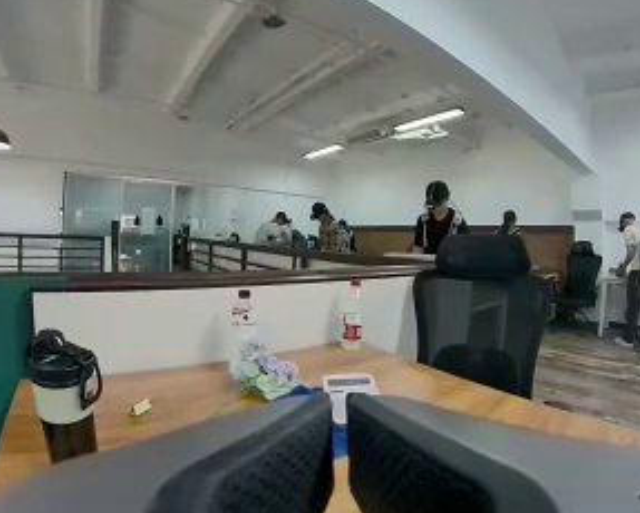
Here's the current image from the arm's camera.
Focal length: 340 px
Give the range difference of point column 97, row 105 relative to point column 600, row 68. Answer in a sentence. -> Compared with point column 600, row 68, point column 97, row 105 is farther from the lens by 1.6m.
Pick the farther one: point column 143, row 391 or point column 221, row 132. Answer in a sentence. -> Comparing how far point column 143, row 391 and point column 221, row 132 are from the camera, the farther is point column 221, row 132.
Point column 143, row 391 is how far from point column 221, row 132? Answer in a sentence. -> The direct distance between point column 221, row 132 and point column 143, row 391 works out to 5.0m.
